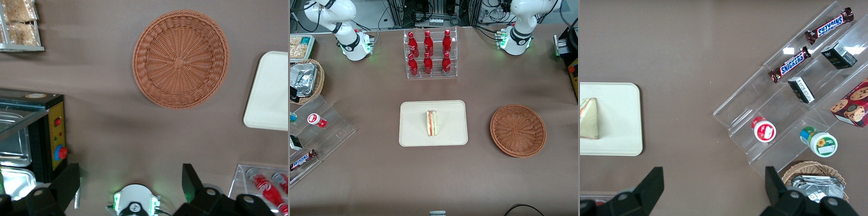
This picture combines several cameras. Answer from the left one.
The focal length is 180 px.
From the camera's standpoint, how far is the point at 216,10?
1.740ft

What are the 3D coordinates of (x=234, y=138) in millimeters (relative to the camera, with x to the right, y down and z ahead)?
(339, 105, 661)

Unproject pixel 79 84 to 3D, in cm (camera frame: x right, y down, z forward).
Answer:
(-23.4, -9.2, 61.9)

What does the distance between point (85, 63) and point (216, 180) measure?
687mm

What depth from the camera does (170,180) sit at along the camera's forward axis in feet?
2.410

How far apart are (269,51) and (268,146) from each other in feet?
1.163

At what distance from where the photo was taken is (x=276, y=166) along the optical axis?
693 millimetres

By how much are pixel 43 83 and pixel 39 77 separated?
0.081ft

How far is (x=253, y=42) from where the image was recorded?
55.3cm

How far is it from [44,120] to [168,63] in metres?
0.428

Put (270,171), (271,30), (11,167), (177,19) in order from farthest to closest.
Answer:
1. (270,171)
2. (11,167)
3. (271,30)
4. (177,19)

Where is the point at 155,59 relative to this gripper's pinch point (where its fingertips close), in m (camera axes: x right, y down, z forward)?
(0.046, -0.218, 0.408)

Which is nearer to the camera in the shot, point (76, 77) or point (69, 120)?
point (76, 77)

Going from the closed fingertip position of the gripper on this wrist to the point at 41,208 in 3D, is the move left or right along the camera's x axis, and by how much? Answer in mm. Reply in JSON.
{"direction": "left", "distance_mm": 40}

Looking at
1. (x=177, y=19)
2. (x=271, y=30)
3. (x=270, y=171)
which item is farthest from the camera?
(x=270, y=171)

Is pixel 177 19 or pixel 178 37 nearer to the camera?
pixel 177 19

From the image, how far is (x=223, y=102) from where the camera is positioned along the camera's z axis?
2.032 feet

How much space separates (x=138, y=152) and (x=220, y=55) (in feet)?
1.486

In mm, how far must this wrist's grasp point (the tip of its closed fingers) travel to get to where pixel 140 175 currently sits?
612

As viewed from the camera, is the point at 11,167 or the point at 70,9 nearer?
the point at 70,9

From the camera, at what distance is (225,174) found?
0.714m

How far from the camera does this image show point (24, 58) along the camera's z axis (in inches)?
23.59

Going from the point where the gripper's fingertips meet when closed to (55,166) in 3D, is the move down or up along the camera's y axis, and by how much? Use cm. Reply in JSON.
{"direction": "down", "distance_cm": 14.8}

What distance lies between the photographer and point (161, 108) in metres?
0.636

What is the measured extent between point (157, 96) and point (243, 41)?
0.328 m

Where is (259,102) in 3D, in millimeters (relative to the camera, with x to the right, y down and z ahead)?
(404, -28, 611)

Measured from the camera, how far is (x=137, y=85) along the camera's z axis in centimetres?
56.1
